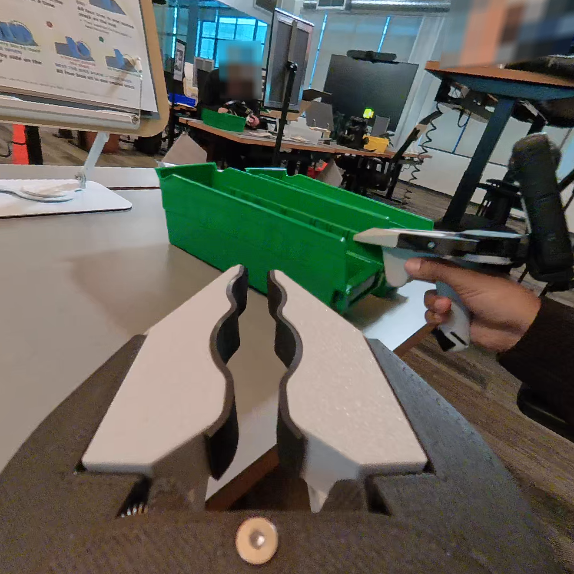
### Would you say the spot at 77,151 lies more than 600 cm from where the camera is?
no

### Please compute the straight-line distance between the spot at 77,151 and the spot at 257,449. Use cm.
477.2 cm

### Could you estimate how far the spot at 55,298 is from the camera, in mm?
319 mm

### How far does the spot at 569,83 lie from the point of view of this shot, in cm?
140.7 cm

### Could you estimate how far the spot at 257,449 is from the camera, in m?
0.230 m

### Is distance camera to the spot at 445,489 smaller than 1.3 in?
no

